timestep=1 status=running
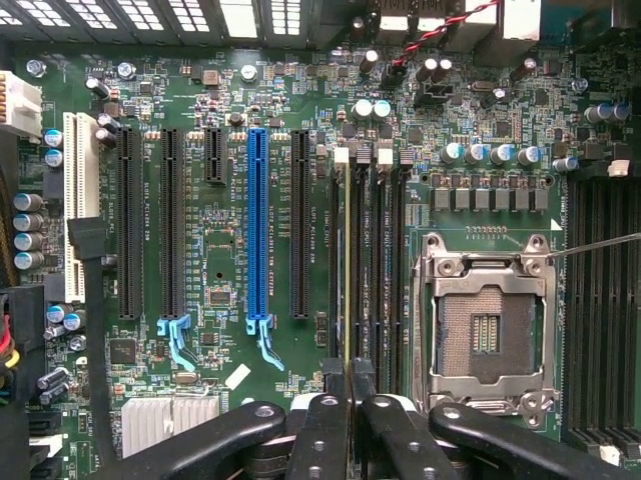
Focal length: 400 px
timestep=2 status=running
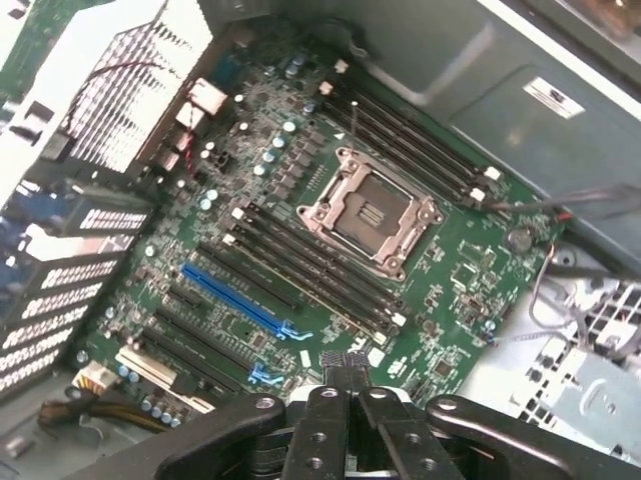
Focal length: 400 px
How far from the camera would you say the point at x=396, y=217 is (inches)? The point at x=396, y=217 is at a depth of 12.5 inches.
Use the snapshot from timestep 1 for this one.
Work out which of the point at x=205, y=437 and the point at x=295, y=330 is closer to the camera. Looking at the point at x=205, y=437 and the point at x=295, y=330, what sits nearer the lens is the point at x=205, y=437.
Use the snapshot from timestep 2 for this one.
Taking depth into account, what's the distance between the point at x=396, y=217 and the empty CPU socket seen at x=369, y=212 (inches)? Measured in 3D, the distance from the point at x=396, y=217 to the empty CPU socket seen at x=369, y=212 is 0.9 inches.
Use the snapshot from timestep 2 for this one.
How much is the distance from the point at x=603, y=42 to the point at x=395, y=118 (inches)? distance from the point at x=603, y=42 to the point at x=395, y=118 is roughly 6.2 inches
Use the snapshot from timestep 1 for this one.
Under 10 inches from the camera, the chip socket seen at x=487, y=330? yes
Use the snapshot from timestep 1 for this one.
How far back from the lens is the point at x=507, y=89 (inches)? From where the picture was taken, the point at x=507, y=89 is about 8.0 inches away.
